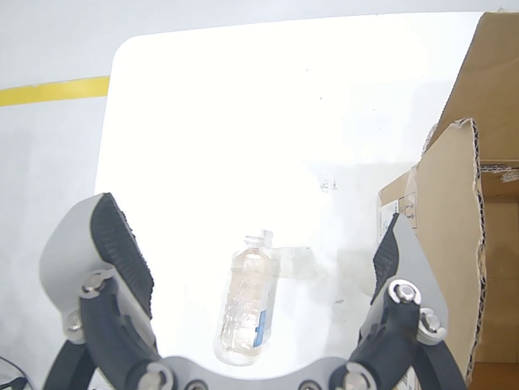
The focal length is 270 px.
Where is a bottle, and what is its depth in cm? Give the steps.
Location: (246, 306)
Edges: (234, 365), (262, 231)
Span in the image = √((262 - 234)² + (365 - 231)²) = 137 px
Actual span ≈ 20.7 cm
Depth = focal length · actual span / span in the image = 270 · 20.7 / 137 = 40.8 cm
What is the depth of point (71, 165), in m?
1.226
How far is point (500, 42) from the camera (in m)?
0.146
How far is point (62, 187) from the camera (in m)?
1.221
